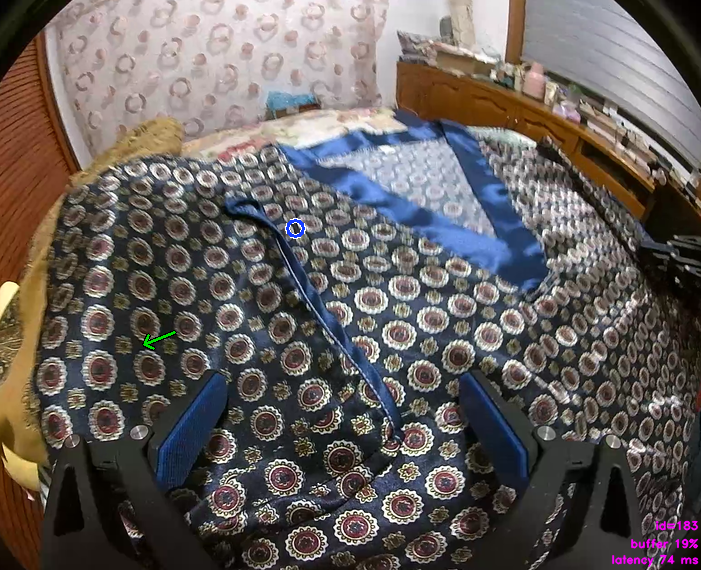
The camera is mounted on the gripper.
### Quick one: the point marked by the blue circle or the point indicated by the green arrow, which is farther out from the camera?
The point marked by the blue circle

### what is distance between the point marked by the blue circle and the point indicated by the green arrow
11.8 centimeters

